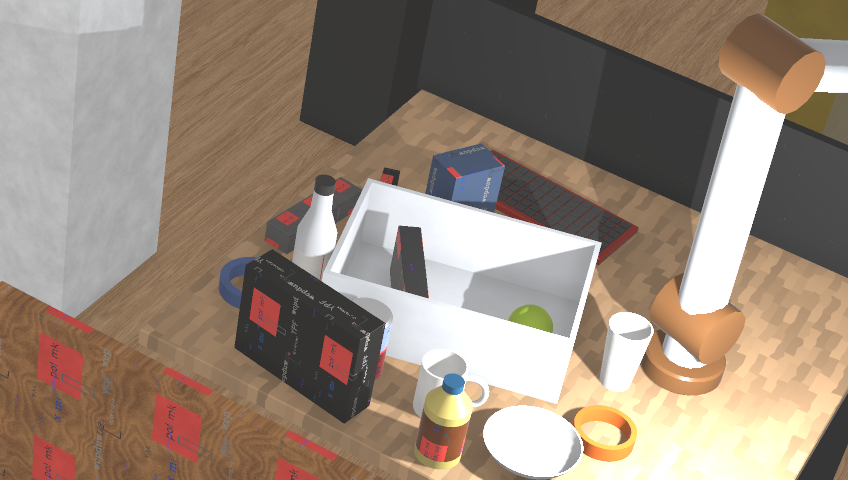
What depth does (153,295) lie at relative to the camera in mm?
4058

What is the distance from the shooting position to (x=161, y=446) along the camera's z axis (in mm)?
2331

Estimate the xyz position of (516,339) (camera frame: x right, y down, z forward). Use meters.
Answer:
(0.135, 0.145, 2.729)

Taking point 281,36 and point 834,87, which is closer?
point 834,87

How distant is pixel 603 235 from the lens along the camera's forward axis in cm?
310.9

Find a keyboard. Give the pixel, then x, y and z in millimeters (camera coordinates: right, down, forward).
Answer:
(558, 208), at (226, -53, 3153)

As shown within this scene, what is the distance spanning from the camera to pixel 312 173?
14.808 ft

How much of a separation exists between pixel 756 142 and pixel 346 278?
623 mm

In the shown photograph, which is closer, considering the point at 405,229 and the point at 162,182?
the point at 405,229

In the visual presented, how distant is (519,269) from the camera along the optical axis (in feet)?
9.75

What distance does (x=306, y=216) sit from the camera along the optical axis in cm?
276.8

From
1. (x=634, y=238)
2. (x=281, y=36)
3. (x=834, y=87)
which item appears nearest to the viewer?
(x=834, y=87)

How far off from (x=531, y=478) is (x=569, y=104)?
0.87m

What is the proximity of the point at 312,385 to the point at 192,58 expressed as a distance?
229.4 centimetres

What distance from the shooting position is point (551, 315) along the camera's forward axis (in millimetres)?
2940

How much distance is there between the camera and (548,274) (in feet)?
9.72

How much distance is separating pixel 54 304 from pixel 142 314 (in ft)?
0.67

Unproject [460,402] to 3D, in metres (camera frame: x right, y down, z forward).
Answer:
(0.050, 0.223, 2.576)
